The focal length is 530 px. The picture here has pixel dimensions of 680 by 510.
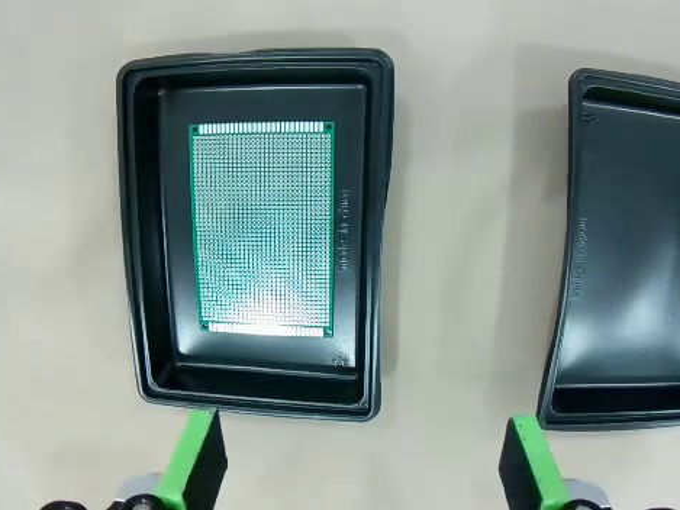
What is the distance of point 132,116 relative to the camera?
24.7 cm

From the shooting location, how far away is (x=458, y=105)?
0.256 metres

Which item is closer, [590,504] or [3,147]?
[590,504]

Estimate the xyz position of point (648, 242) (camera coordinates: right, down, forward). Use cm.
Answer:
(17.5, -0.9, 25.9)

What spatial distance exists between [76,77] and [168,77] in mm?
75

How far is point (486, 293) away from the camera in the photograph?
0.277m

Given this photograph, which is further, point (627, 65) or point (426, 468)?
point (426, 468)

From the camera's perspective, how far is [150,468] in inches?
13.04

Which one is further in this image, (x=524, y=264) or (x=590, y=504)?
(x=524, y=264)

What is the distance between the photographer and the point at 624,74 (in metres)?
0.216

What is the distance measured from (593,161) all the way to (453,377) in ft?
0.478

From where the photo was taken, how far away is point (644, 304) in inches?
10.51

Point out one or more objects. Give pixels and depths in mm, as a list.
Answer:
- ESD tray (376, 209): 246 mm
- BCB (264, 226): 281 mm

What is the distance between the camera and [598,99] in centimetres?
23.9

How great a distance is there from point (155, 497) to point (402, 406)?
0.212 meters

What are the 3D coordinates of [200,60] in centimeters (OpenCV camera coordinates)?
(-6.8, -9.5, 23.4)

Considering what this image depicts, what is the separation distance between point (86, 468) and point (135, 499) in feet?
0.975

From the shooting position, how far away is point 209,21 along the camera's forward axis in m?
0.259
